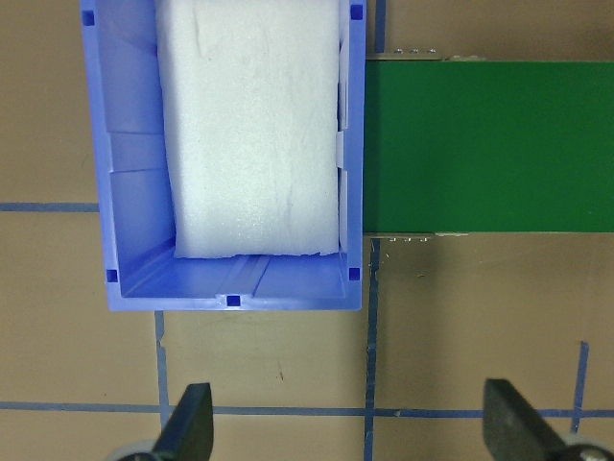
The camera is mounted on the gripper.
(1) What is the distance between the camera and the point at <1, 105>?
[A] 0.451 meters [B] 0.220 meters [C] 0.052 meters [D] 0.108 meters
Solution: A
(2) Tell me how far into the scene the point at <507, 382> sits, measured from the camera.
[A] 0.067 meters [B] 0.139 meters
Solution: B
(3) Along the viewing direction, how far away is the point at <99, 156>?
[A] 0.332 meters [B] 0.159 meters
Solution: A
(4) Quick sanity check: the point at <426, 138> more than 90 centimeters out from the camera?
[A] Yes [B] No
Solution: B
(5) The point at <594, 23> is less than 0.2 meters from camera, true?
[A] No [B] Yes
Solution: A
